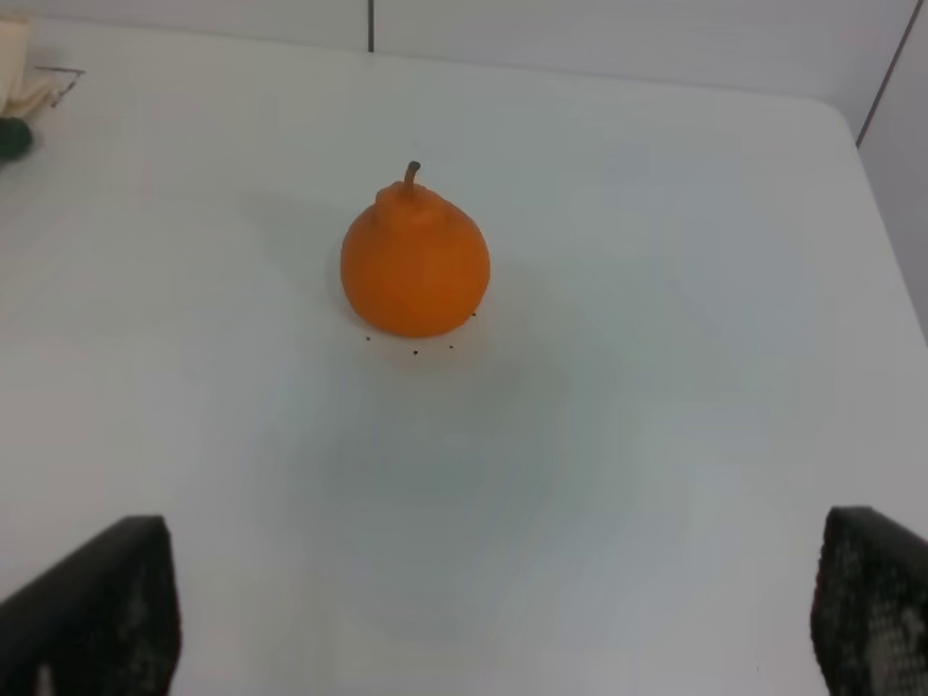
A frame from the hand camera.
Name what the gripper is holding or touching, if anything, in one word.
Nothing
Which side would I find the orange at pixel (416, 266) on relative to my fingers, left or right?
left
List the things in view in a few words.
Orange fruit, white table, dark gripper fingers, pale and green item at the left edge
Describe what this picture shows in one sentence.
A round orange fruit with a stem sits on a white table, with two dark gripper fingers at the bottom corners and a partly visible pale and green item at the left edge.
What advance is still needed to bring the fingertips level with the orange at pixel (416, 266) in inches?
13.5
